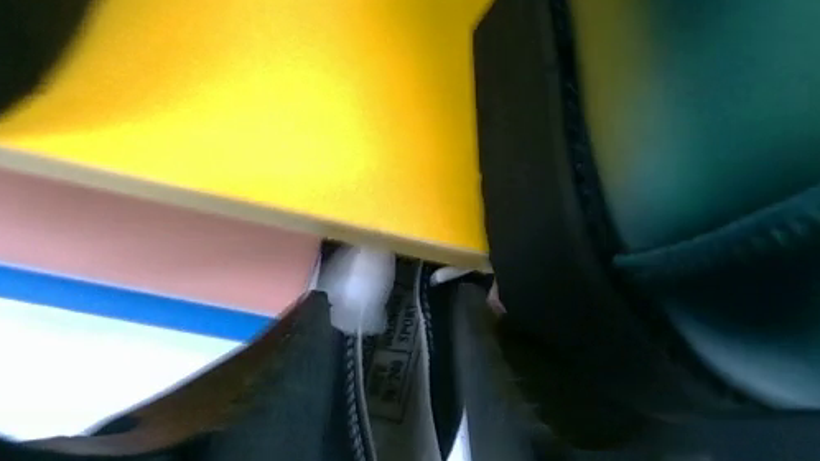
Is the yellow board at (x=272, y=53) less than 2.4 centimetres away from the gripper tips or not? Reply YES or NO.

NO

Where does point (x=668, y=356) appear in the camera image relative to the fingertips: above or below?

below

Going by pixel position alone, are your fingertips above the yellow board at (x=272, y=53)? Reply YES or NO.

NO

